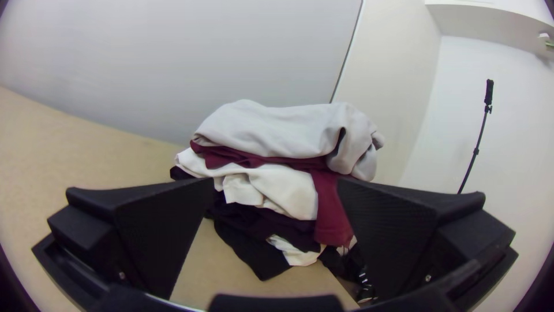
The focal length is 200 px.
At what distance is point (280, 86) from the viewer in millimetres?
666

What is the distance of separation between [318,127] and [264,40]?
451mm

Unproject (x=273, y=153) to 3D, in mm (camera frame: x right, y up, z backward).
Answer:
(-5, -26, -241)

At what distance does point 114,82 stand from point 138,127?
163 mm

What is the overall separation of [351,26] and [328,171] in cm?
72.9

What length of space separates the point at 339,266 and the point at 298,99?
0.570 m

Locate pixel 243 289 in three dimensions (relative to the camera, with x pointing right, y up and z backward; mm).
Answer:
(-40, -185, -178)

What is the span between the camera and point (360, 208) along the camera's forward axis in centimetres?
7.8

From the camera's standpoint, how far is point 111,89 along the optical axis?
423 mm

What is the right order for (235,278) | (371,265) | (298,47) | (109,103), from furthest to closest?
1. (298,47)
2. (109,103)
3. (235,278)
4. (371,265)

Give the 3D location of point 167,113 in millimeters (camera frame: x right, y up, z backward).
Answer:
(-331, 57, -527)

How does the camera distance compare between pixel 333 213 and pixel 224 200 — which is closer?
pixel 333 213

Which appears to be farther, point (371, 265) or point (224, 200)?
point (224, 200)

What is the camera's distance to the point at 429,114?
3.822ft

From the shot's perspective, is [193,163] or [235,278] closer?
[235,278]

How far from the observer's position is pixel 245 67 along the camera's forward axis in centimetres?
59.6

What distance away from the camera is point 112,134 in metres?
0.388

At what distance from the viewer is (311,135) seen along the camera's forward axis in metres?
0.250

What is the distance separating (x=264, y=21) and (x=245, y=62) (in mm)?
153

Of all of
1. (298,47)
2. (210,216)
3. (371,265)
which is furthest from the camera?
(298,47)

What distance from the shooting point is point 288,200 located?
9.00 inches

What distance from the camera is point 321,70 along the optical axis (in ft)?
2.356

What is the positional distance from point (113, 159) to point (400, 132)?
4.506ft
